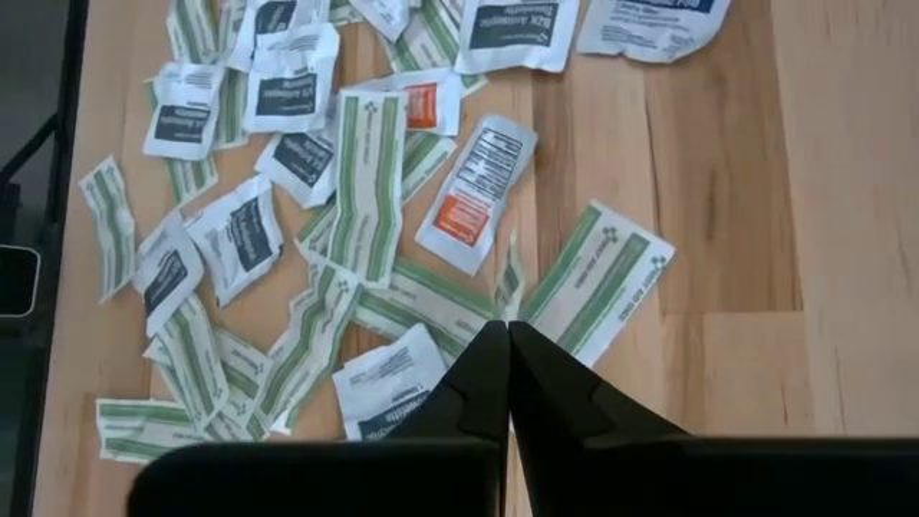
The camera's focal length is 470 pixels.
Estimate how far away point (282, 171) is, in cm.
23.8
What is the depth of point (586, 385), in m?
0.07
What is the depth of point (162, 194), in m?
0.27
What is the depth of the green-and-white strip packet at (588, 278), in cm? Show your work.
Physical span ≈ 3.3 cm
Opposite edges: (559, 260), (634, 308)
Apparent span = √((634 − 559)² + (308 − 260)²) = 89 px
Distance from the camera = focal length × physical span / apparent span = 470 × 3.3 / 89 = 17.4 cm
